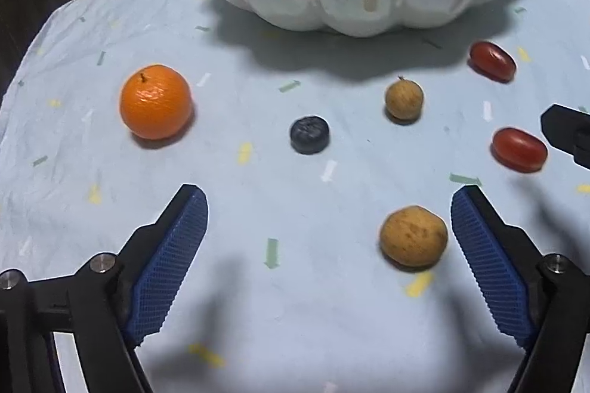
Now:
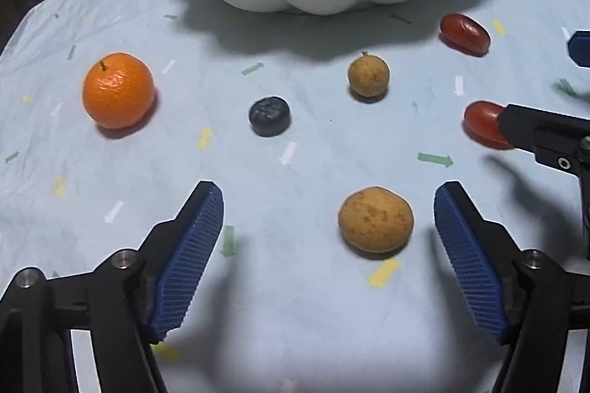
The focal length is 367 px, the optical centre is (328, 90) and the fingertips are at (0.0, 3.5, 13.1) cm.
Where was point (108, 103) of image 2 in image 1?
[148, 115]
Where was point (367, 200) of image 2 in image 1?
[409, 219]
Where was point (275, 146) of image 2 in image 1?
[315, 164]
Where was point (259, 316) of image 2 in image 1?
[301, 324]
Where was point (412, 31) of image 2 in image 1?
[442, 56]
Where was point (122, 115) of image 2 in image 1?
[161, 127]
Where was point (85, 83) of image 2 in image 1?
[122, 93]
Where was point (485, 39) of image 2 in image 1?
[512, 66]
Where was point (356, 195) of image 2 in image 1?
[398, 214]
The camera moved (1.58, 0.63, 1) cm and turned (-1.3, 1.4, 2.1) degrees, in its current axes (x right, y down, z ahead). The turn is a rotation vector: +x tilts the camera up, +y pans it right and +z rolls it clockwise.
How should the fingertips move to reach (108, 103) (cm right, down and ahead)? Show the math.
In image 1: (148, 115)
Lens distortion: too large to triangulate
Depth ≈ 17.8 cm
Right of the camera ≈ -12.2 cm
Down from the camera ≈ 0.7 cm
Offset = (right, down, depth) - fingertips = (-12.2, 0.7, 17.8) - (0.0, 3.5, 13.1) = (-12.2, -2.8, 4.7) cm
Between the fingers? no
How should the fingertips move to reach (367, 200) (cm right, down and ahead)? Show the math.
In image 1: (409, 219)
Lens distortion: too large to triangulate
Depth ≈ 12.6 cm
Right of the camera = (x - centre x) · depth / focal length = (367 - 328) · 12.6 / 367 = 1.3 cm
Down from the camera = (y - centre y) · depth / focal length = (200 - 90) · 12.6 / 367 = 3.8 cm
Offset = (right, down, depth) - fingertips = (1.3, 3.8, 12.6) - (0.0, 3.5, 13.1) = (1.3, 0.3, -0.5) cm
Between the fingers? yes
